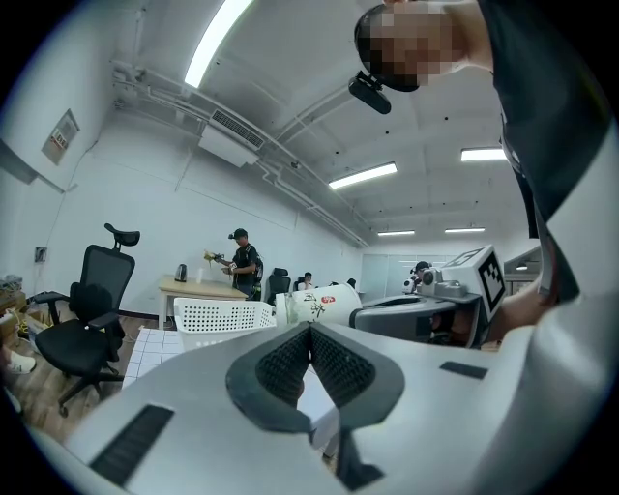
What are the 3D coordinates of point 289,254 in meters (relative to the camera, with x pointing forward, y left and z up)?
(3.590, 0.475, -0.166)

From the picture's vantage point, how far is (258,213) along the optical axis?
2989 millimetres

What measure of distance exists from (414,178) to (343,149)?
77.88 inches

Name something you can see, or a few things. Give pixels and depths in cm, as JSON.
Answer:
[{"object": "desk", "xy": [198, 288], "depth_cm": 147.1}]

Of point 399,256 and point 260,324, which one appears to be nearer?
point 260,324

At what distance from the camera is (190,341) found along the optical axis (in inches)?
11.00

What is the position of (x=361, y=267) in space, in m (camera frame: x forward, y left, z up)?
(6.049, -2.254, -0.830)

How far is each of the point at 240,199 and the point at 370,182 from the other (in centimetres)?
323.8

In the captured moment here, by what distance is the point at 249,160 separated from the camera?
2266 millimetres

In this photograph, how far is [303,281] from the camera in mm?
3753

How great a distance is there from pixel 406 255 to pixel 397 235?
94.8cm

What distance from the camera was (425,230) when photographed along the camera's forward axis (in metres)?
4.771

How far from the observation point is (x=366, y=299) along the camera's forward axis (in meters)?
5.493

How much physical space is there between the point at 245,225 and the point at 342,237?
379.4cm

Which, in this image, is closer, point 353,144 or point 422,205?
point 353,144

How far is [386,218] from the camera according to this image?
4805 mm

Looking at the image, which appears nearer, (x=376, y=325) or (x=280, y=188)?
(x=376, y=325)

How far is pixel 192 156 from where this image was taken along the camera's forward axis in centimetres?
192.7
